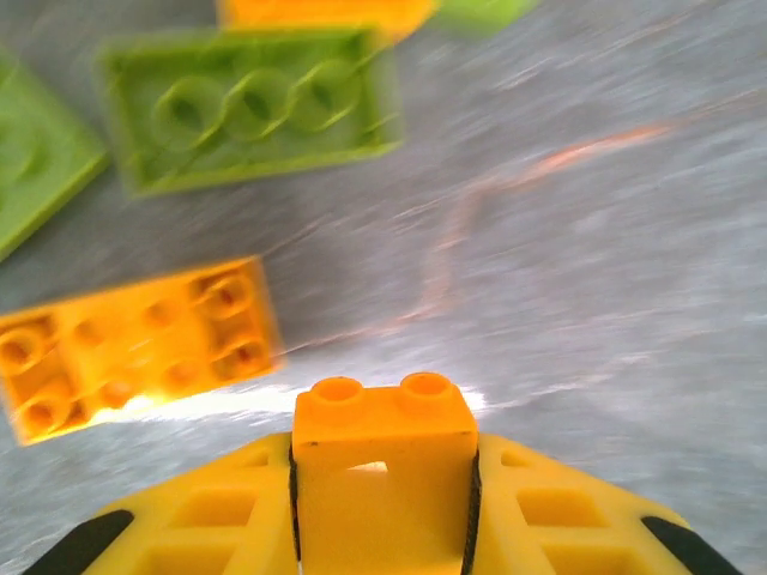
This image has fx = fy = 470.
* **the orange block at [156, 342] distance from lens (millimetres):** 117
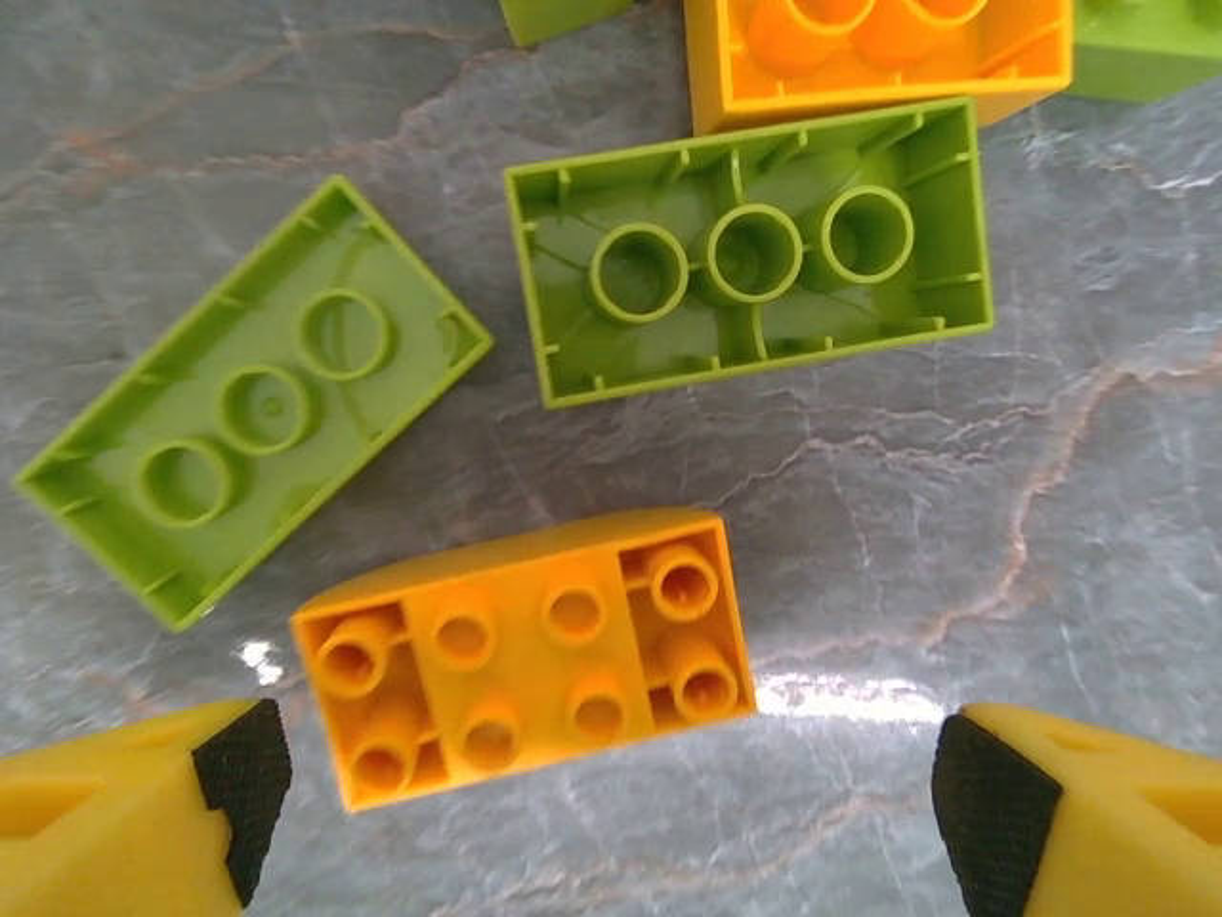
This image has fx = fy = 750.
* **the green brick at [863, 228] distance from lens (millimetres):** 111
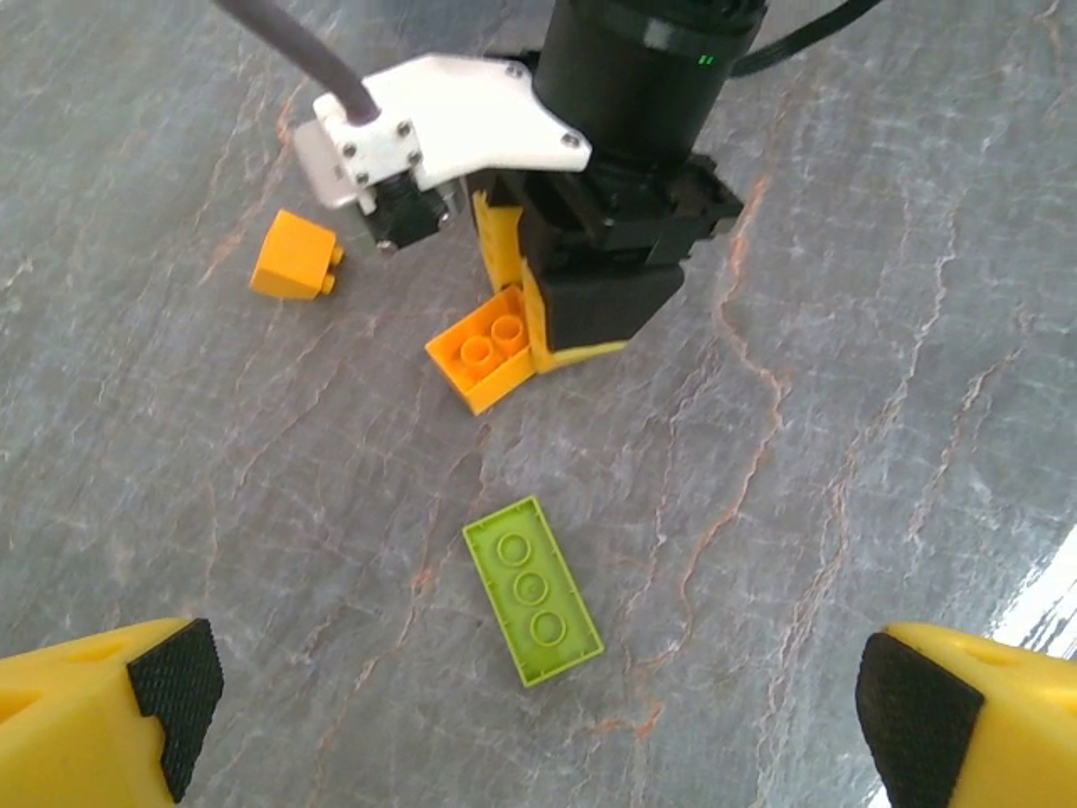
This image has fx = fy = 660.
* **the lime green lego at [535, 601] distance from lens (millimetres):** 249
